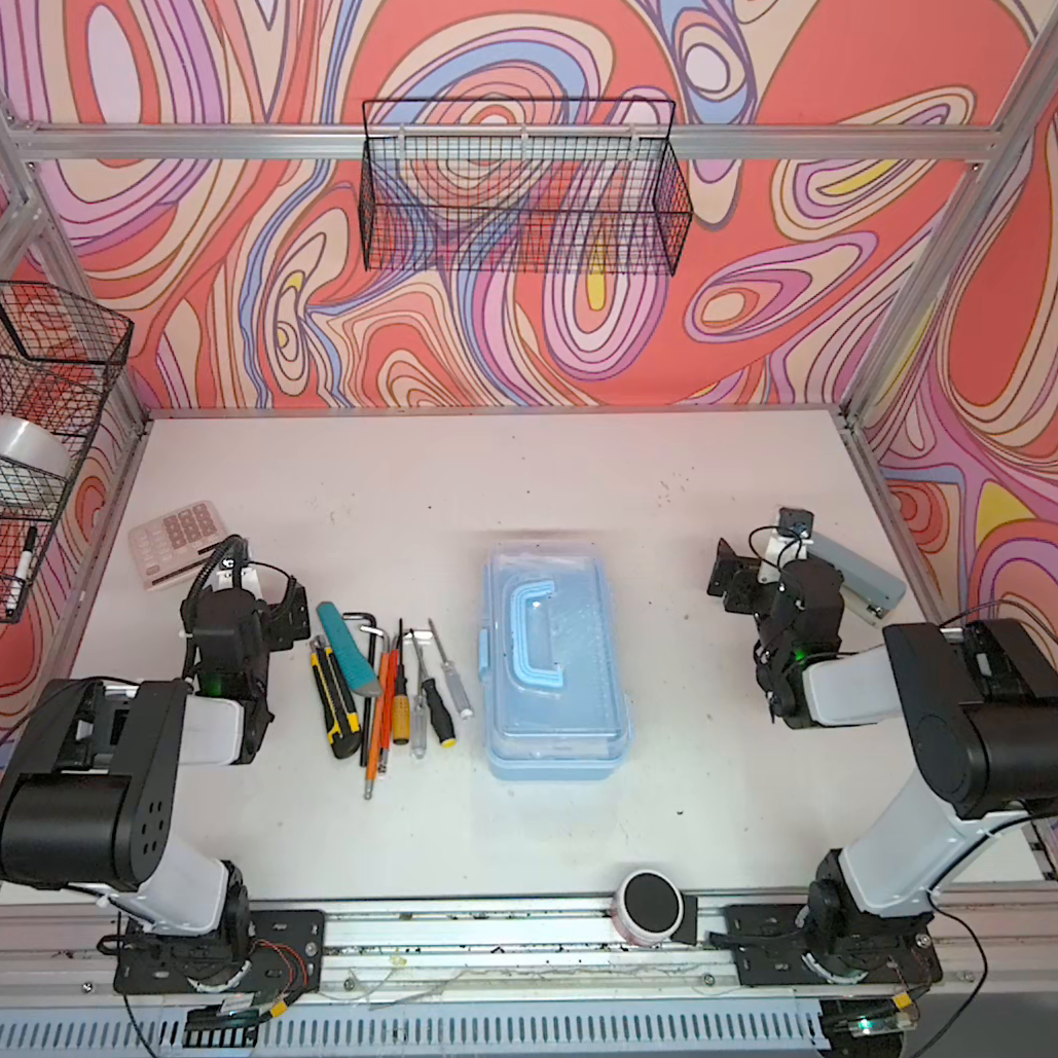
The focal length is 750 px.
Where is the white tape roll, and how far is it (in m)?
(20, 467), 0.713 m
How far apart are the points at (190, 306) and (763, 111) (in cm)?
82.3
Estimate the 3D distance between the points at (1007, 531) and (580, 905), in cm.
69.9
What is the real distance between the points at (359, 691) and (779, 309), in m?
0.828
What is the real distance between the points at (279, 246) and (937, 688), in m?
0.926
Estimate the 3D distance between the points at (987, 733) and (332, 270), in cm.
93.4
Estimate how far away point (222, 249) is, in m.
1.059
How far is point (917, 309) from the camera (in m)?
1.111
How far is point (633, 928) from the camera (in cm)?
71.8
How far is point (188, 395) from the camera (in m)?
1.249
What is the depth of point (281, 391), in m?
1.246
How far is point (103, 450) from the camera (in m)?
1.183
